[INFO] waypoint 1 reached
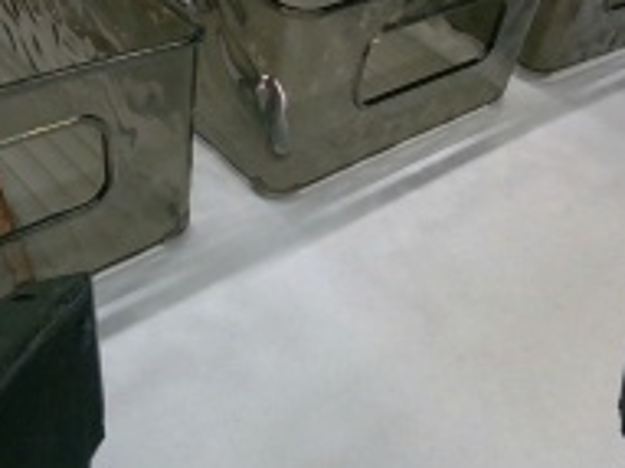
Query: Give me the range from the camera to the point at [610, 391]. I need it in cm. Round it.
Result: 23cm.
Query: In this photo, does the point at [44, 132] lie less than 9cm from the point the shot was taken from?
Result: No.
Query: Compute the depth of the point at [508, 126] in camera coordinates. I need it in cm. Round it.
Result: 34cm.
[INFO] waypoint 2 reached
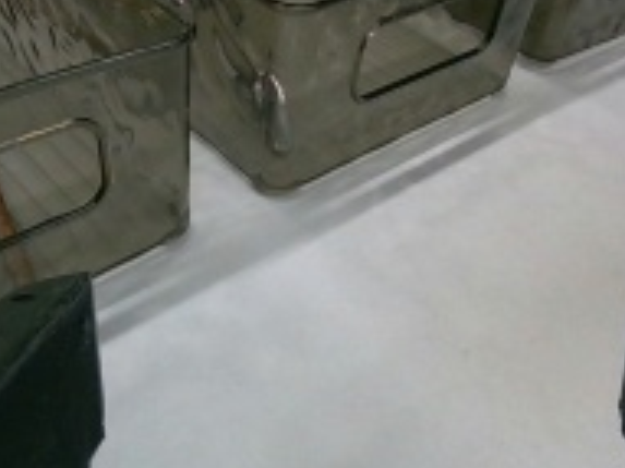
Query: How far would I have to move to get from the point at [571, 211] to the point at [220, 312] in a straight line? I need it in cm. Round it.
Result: 15cm.
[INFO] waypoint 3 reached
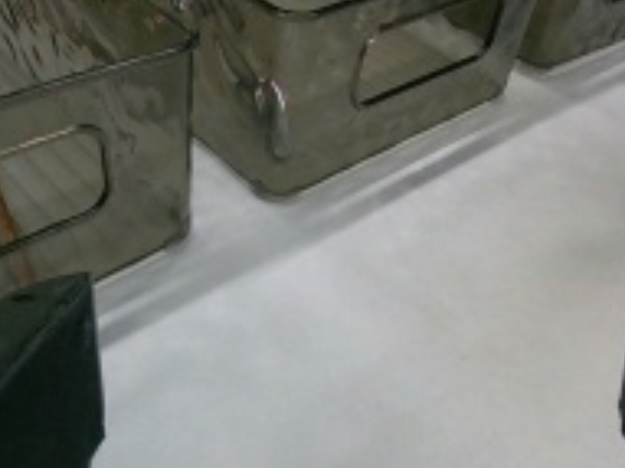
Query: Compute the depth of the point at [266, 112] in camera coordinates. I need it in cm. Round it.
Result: 25cm.
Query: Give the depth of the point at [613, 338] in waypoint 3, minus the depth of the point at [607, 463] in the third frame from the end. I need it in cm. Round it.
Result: 3cm.
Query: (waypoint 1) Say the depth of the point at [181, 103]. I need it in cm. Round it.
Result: 21cm.
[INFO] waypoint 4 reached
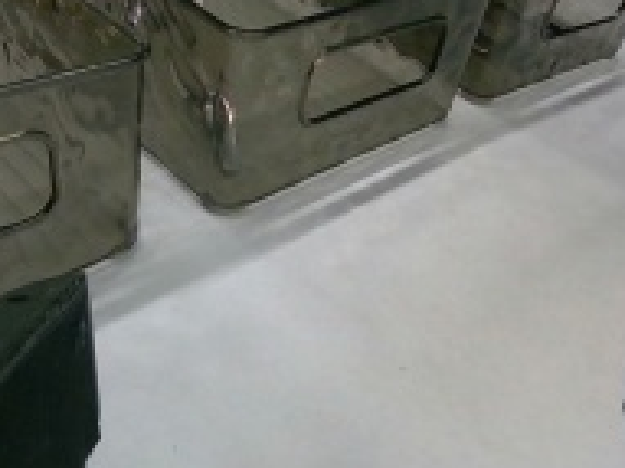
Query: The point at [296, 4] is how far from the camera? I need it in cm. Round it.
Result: 42cm.
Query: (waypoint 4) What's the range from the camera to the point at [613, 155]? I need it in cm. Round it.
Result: 37cm.
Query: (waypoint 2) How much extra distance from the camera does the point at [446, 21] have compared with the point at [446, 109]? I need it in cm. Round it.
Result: 5cm.
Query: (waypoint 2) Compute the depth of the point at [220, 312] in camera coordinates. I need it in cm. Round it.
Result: 23cm.
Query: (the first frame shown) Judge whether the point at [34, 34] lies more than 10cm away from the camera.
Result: Yes.
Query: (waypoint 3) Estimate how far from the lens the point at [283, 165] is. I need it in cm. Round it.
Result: 26cm.
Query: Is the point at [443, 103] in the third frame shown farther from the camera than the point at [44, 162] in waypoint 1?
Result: Yes.
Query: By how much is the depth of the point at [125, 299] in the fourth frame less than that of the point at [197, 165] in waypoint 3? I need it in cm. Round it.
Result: 5cm.
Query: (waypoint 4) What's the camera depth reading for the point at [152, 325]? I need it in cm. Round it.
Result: 23cm.
